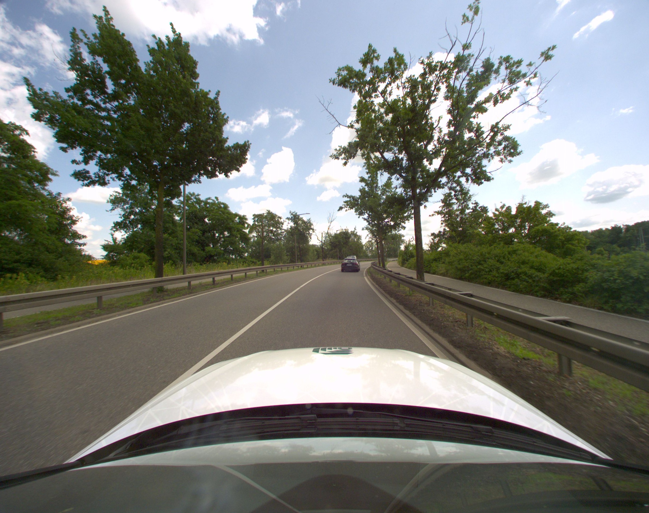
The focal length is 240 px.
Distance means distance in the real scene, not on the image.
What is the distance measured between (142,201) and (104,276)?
14.2 meters

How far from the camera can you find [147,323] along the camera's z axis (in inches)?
220

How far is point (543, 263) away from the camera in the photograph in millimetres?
8218

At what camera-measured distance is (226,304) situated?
25.5 ft

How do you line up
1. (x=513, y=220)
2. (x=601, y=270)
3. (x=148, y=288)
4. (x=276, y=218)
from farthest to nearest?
(x=276, y=218)
(x=513, y=220)
(x=148, y=288)
(x=601, y=270)

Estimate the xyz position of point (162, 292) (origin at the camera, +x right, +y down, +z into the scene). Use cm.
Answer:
(-663, 149, 969)

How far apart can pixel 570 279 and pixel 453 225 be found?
12.6 meters

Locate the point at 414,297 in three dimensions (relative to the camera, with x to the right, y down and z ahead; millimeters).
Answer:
(2754, 1355, 7806)

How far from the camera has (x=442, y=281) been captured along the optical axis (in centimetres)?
1213

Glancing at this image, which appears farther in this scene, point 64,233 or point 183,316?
point 64,233

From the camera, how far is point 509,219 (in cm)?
1296

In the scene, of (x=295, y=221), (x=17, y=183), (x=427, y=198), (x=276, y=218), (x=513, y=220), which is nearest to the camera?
(x=427, y=198)

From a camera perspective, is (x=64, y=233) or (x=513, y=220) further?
(x=64, y=233)

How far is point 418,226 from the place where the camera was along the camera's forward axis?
962cm

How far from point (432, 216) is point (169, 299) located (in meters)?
18.0

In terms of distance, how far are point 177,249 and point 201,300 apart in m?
23.3

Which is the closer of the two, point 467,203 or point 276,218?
point 467,203

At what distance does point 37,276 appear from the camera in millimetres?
14317

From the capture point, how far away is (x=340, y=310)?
683cm

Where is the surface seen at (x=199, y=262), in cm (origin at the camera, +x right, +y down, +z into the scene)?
(-1788, 104, 3361)

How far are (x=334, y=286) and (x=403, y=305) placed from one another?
5.83 meters

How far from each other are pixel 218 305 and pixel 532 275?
402 inches

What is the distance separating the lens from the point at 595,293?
5.96 m
